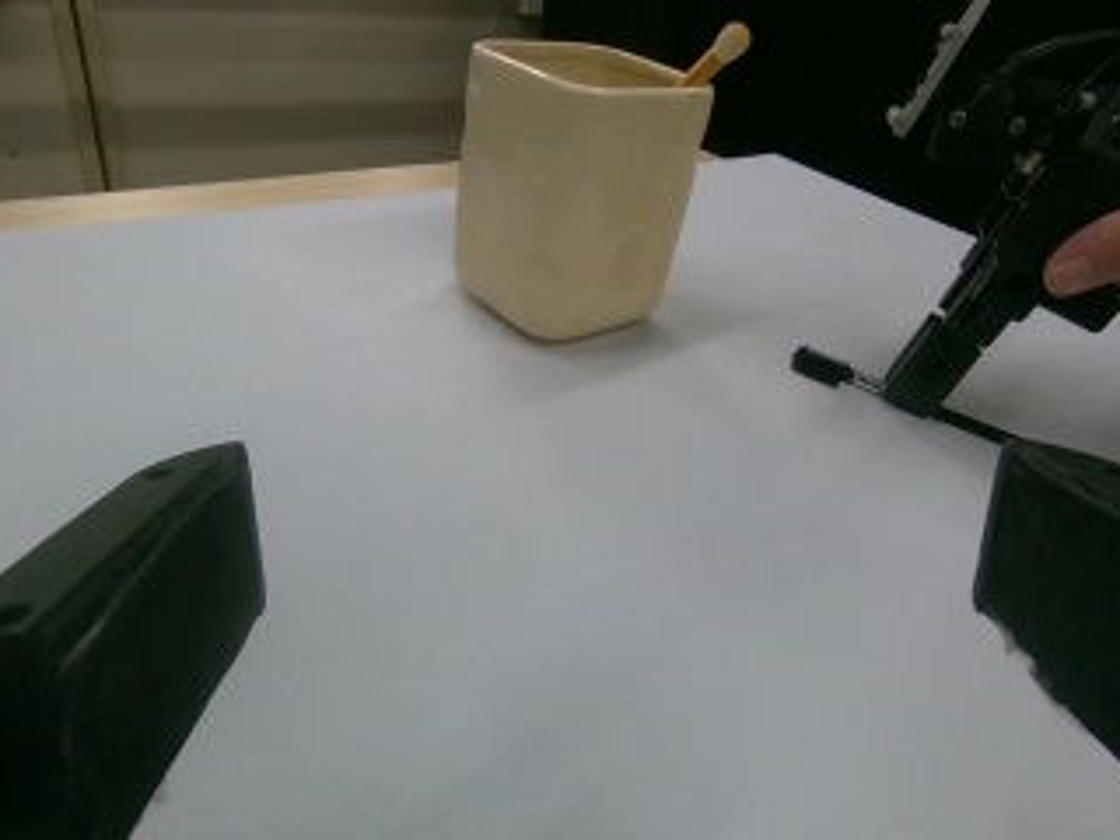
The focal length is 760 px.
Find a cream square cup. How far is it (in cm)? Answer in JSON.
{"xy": [582, 134], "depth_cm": 28.1}
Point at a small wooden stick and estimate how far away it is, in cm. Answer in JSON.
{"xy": [733, 43], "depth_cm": 30.1}
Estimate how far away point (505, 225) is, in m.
0.317
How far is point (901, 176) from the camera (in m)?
1.090
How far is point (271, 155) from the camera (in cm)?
153.2
